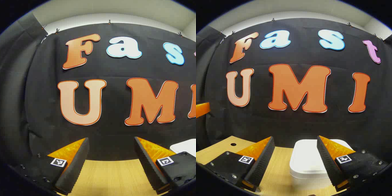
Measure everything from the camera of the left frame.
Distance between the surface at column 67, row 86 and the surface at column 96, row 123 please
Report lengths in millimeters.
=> 286mm
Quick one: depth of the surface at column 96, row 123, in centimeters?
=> 48cm
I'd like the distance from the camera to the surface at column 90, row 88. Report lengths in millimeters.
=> 482mm
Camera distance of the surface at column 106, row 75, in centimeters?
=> 48cm
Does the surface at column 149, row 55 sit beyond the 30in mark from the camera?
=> No
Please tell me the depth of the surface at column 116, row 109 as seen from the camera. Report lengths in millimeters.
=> 466mm
